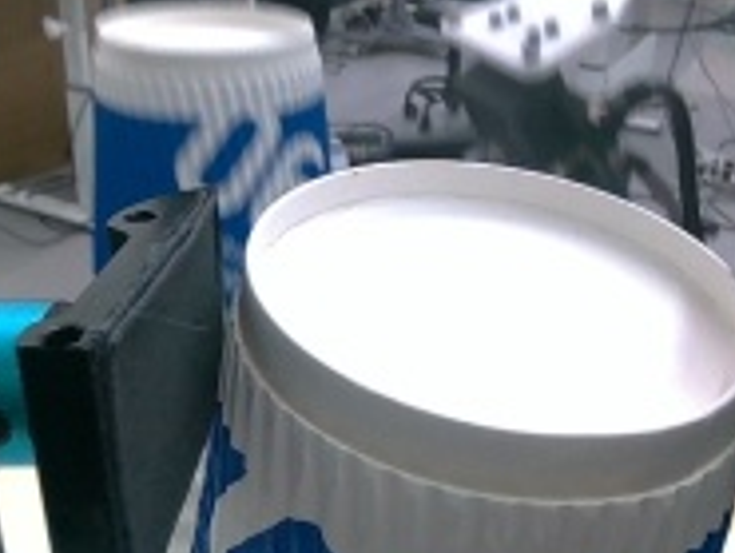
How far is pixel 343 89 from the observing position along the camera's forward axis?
363.8cm

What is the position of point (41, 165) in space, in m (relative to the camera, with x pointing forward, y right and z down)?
(2.683, -1.003, -0.347)

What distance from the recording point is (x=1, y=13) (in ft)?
7.97

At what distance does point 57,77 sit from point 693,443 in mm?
2794

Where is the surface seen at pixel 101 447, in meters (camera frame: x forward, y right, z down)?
(0.072, -0.022, 0.014)

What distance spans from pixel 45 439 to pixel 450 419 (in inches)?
1.32

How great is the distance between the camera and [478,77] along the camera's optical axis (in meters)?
0.27

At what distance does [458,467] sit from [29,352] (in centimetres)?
3.6

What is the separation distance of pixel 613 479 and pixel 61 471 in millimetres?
46

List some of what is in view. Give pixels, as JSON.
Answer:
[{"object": "held cup", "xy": [466, 439]}]

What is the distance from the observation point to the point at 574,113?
25.5 cm

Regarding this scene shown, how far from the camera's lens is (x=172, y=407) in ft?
0.28

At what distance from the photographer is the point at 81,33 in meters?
2.13

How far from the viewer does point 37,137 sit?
8.667 ft

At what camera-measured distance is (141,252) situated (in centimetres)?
8.7
